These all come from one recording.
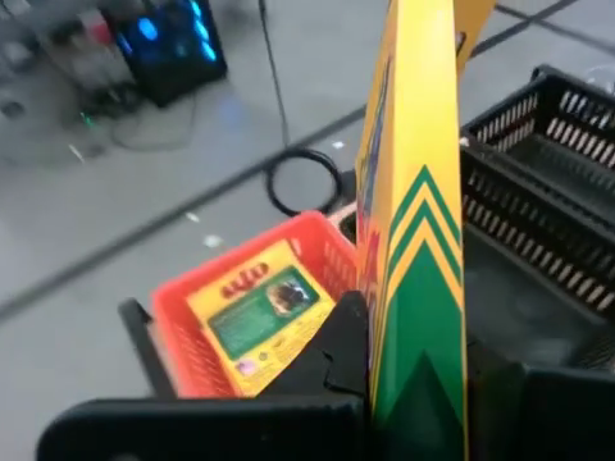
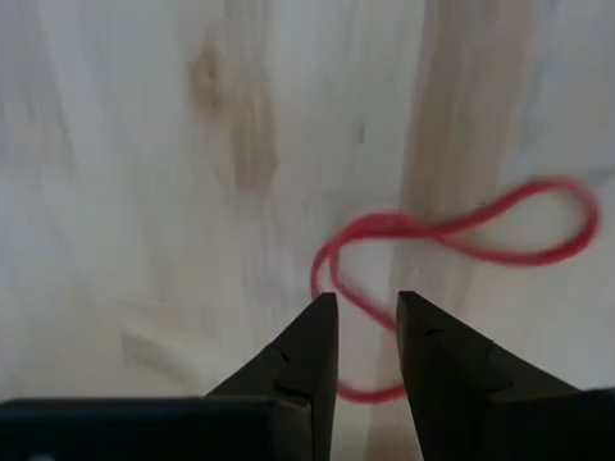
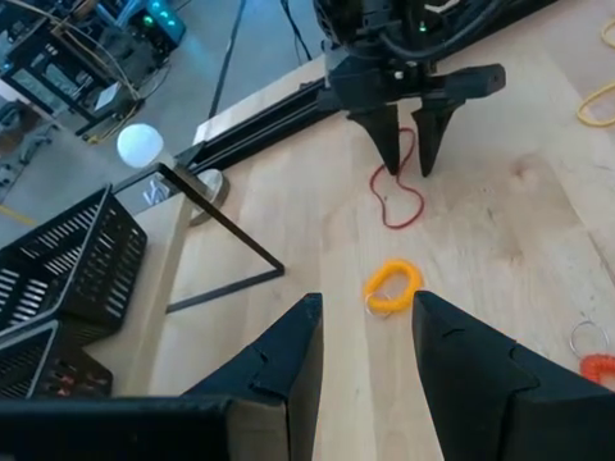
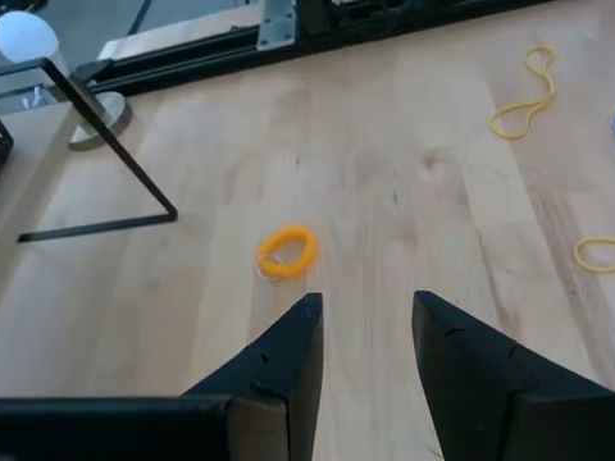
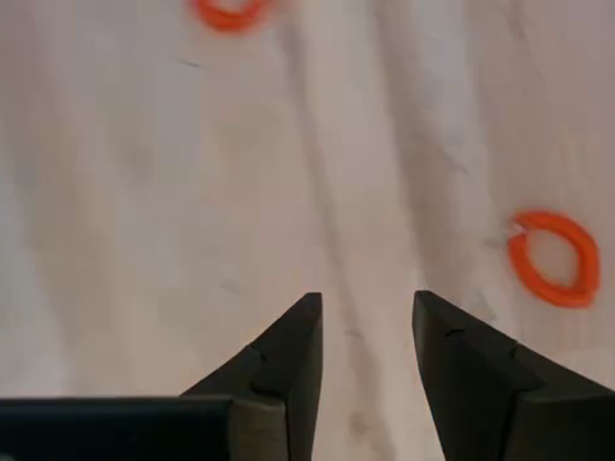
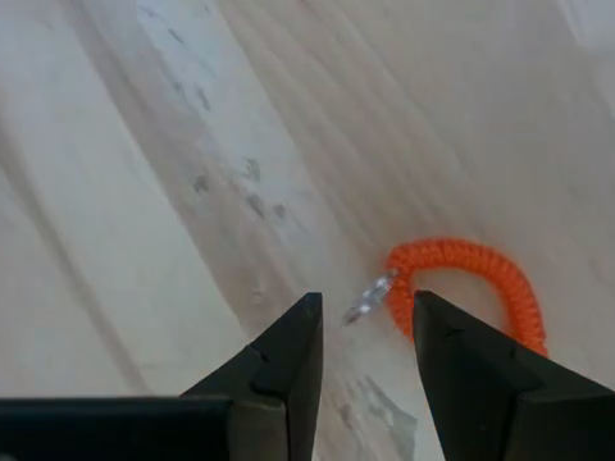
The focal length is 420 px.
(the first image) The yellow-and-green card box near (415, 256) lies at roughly 0.06 m from the camera.
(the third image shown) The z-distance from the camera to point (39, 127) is 5.24 m.
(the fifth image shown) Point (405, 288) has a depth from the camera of 0.24 m.
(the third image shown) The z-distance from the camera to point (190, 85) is 3.69 m.
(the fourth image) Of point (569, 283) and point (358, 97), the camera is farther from point (358, 97).
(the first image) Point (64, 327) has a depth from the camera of 1.52 m.
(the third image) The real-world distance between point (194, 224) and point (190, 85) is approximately 3.43 m.
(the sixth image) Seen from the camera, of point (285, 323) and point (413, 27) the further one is point (413, 27).
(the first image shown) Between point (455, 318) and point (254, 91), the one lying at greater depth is point (254, 91).
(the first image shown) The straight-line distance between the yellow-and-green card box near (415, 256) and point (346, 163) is 1.78 m.
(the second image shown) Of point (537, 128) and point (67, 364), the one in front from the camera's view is point (537, 128).
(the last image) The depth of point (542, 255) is 0.14 m.
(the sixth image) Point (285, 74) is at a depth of 0.14 m.
